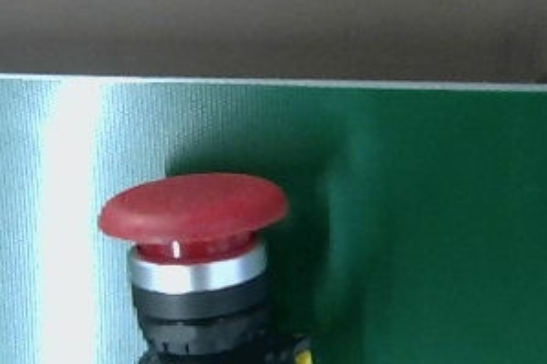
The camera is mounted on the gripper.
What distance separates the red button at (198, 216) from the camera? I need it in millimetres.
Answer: 171 millimetres
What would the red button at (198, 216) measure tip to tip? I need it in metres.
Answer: 0.038 metres
